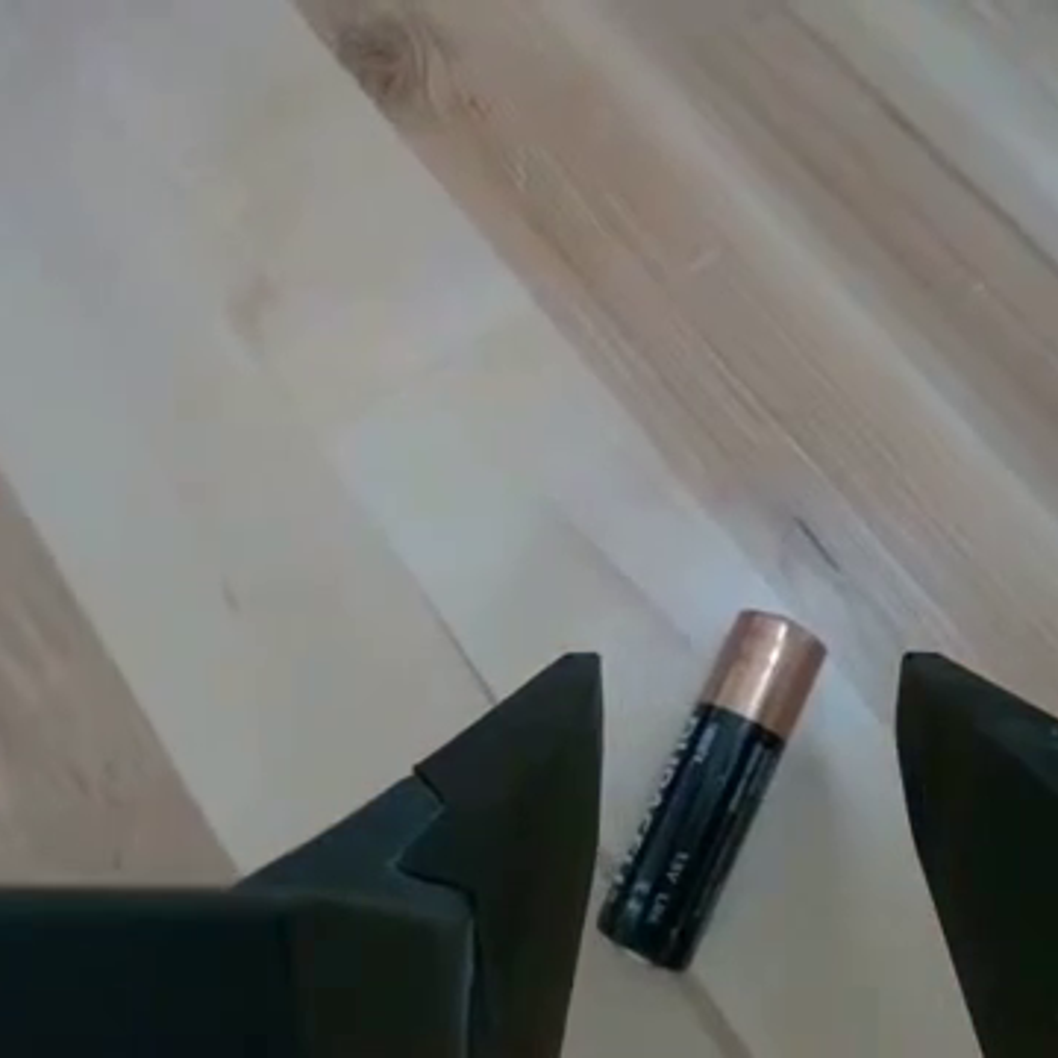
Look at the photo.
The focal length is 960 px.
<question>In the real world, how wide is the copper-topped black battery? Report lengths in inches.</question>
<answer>0.5 inches</answer>
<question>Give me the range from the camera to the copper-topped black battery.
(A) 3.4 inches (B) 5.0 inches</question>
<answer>(B) 5.0 inches</answer>
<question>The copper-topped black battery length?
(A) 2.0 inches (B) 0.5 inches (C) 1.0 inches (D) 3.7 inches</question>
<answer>(A) 2.0 inches</answer>
